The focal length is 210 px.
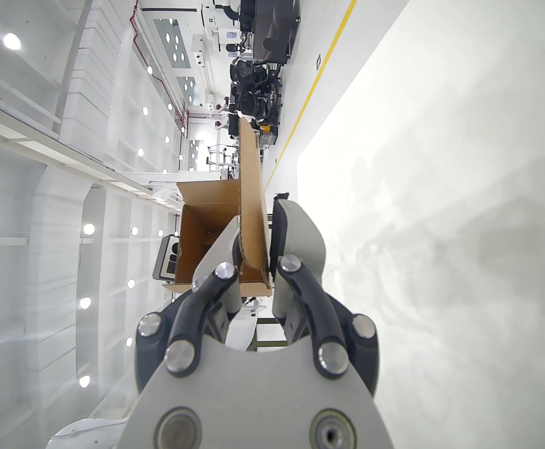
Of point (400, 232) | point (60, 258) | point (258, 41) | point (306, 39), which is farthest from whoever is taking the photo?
point (60, 258)

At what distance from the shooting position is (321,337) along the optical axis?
0.061 metres

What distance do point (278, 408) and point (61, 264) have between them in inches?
202.56

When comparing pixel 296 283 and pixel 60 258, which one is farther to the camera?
pixel 60 258

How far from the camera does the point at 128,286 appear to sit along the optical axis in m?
4.637

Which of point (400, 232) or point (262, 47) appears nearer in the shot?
point (400, 232)

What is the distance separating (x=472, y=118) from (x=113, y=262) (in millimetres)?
5610

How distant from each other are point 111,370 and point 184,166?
5506mm

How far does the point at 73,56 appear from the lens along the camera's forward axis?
357.7 cm

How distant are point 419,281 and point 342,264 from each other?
177 millimetres

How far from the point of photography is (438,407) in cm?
17.6

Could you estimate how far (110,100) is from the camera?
4286 millimetres

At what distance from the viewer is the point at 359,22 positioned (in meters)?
1.253

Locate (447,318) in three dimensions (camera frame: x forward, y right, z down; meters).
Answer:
(0.179, 0.176, 0.105)

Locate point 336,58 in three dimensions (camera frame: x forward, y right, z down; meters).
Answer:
(1.573, 0.563, -1.224)

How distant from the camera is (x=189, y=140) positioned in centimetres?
652.4

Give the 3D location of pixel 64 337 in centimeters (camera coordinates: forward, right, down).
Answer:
(324.9, -359.1, 226.8)

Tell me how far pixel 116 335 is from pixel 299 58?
6.089m

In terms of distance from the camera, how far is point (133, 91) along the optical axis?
4.963 metres

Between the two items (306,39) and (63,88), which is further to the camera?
(63,88)

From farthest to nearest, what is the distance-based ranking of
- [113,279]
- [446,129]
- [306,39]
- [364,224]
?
[113,279] → [306,39] → [364,224] → [446,129]

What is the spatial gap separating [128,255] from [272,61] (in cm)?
503.0

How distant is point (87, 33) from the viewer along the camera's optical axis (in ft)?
11.889
